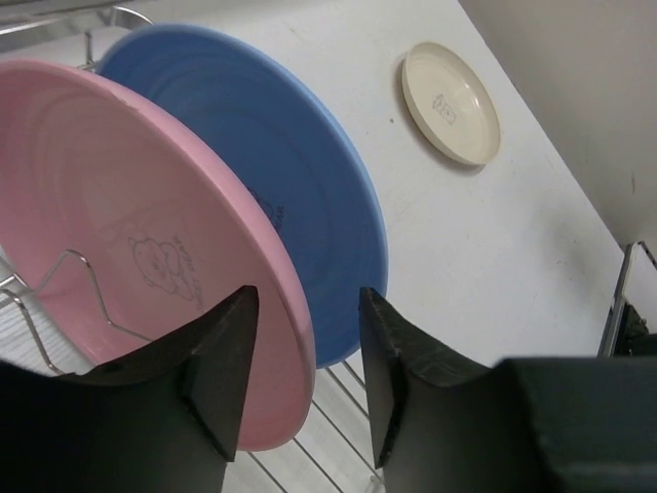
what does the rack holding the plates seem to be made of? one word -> metal
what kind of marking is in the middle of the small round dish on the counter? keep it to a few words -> a small line-drawn logo
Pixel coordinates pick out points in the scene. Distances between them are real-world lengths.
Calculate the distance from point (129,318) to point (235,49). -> My estimate is 150 mm.
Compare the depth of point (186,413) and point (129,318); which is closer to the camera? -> Point (186,413) sits closer.
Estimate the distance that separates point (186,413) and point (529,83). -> Roughly 965 mm.
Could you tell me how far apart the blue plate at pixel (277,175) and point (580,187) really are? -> Around 804 mm, point to point.
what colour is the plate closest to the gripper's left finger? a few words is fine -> light pink
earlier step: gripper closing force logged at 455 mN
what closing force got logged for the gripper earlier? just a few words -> 455 mN
